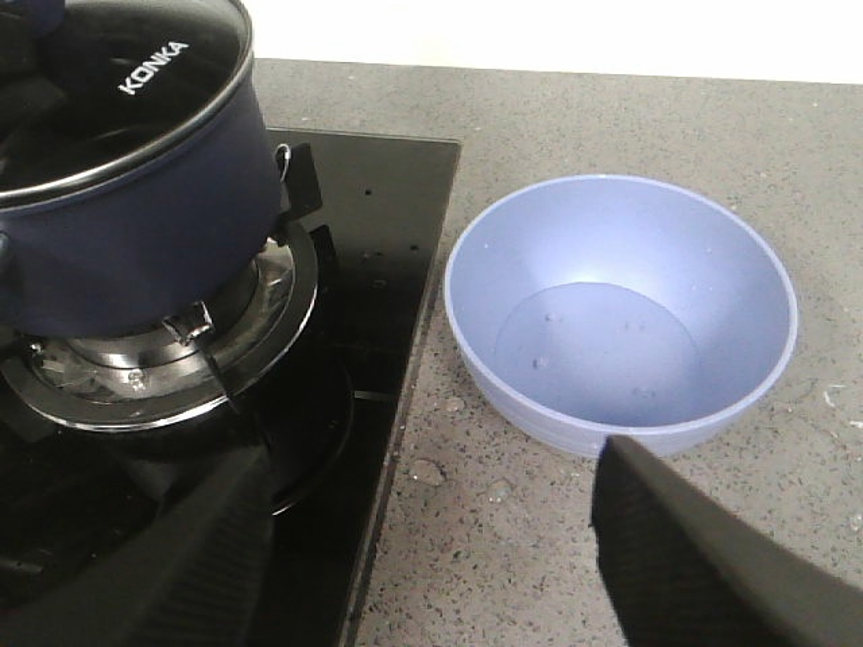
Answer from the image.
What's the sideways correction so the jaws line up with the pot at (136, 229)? 11 centimetres to the left
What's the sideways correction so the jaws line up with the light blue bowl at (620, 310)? 10 centimetres to the right
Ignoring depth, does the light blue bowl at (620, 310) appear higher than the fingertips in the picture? yes
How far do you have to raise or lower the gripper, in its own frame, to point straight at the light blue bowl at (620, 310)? 6 centimetres down
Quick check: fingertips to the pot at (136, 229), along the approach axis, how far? 16 centimetres
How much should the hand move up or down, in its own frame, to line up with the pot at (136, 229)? 1 centimetre up
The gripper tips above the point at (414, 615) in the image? yes
